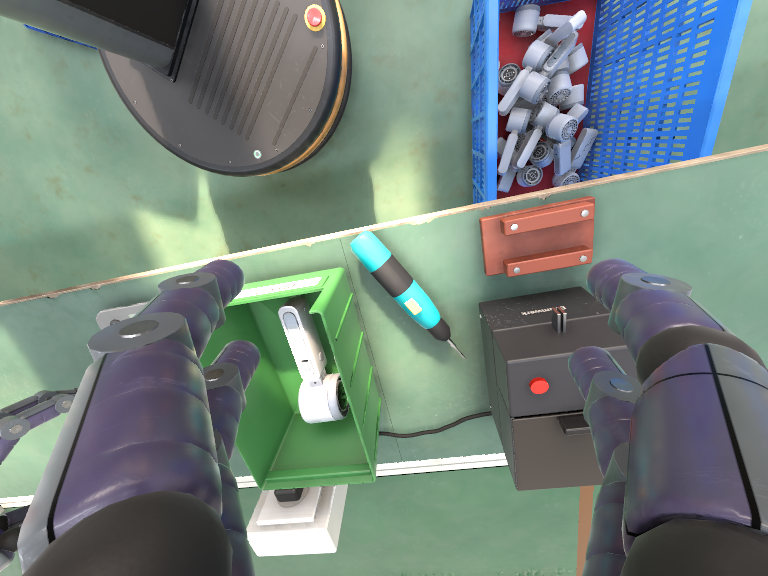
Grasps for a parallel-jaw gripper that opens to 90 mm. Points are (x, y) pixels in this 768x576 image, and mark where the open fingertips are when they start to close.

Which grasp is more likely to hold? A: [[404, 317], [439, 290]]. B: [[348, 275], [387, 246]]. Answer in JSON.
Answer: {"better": "A", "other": "off_balance"}

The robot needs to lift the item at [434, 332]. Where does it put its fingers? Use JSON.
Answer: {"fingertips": [[388, 298], [422, 273]]}

